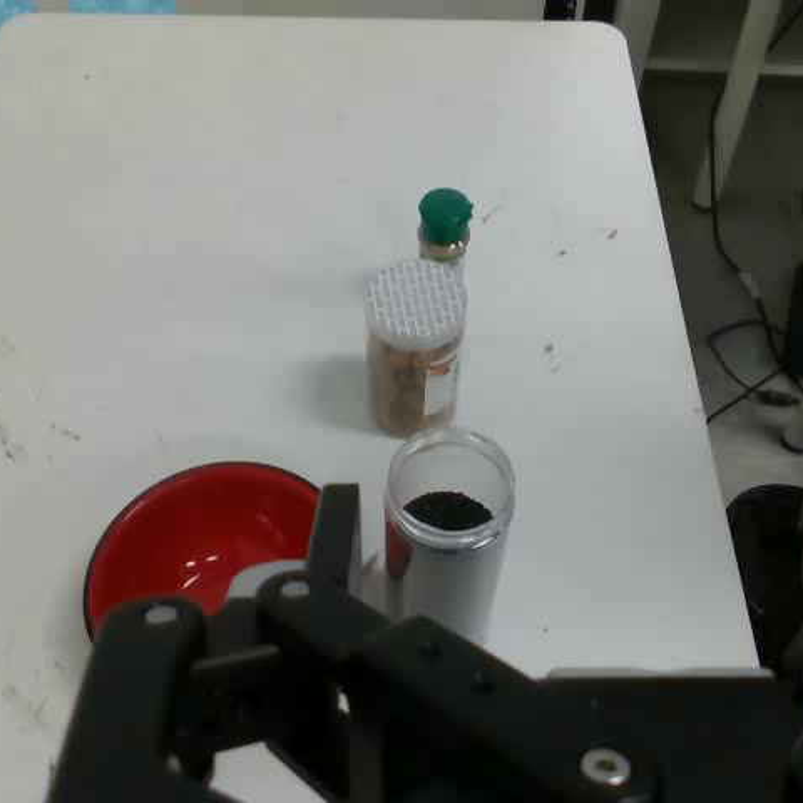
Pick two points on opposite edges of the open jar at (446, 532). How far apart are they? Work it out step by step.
True size ~ 6.0 cm
Opposite edges: (385, 519), (504, 544)
Size in pixels = sqrt((504 - 385)**2 + (544 - 519)**2) = 122 px
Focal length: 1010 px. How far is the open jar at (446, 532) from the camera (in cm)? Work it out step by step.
Distance = focal length * true size / size in pixels = 1010 * 6.0 / 122 = 49.7 cm
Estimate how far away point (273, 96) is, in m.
0.913
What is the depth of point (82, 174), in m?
0.852
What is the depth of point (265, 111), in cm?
90.2
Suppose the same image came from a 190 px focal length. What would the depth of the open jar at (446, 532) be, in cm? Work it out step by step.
Distance = focal length * true size / size in pixels = 190 * 6.0 / 122 = 9.3 cm
